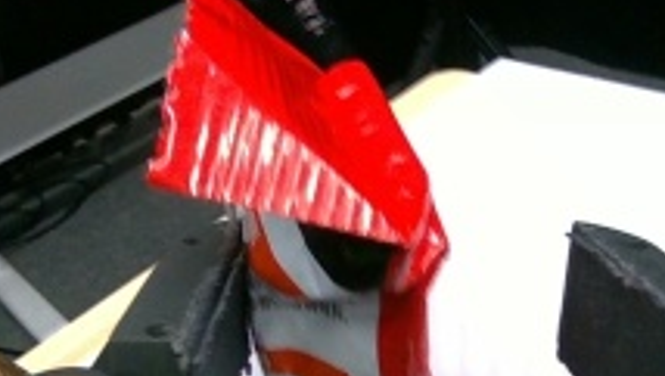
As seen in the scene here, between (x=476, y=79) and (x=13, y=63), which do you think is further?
(x=13, y=63)

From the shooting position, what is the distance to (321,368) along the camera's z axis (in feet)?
0.285

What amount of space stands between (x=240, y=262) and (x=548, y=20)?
1524mm

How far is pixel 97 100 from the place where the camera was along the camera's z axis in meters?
1.682

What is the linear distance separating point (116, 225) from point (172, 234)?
0.571 feet

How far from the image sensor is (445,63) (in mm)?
1602

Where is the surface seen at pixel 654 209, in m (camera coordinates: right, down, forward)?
(0.176, 0.012, 0.364)

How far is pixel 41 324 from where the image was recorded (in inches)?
54.62

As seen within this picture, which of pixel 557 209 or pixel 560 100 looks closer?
pixel 557 209

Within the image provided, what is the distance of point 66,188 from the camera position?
186.8cm

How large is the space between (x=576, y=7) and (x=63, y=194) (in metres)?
1.365

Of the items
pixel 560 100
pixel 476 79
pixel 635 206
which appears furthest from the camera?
pixel 476 79

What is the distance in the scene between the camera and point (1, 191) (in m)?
1.855

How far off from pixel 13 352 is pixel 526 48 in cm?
130.3

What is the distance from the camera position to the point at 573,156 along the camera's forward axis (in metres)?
0.418

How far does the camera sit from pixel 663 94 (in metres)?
0.454

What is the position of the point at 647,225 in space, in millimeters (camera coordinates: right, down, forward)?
(169, 20, 356)

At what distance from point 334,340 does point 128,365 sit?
0.026 meters

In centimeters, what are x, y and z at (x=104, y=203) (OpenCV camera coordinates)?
(-59.8, 4.3, 178.1)

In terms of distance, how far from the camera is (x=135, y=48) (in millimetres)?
1701

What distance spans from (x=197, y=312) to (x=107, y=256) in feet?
5.280

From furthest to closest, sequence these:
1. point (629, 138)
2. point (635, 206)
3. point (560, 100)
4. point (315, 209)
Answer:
point (560, 100)
point (629, 138)
point (635, 206)
point (315, 209)

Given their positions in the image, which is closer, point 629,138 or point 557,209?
point 557,209
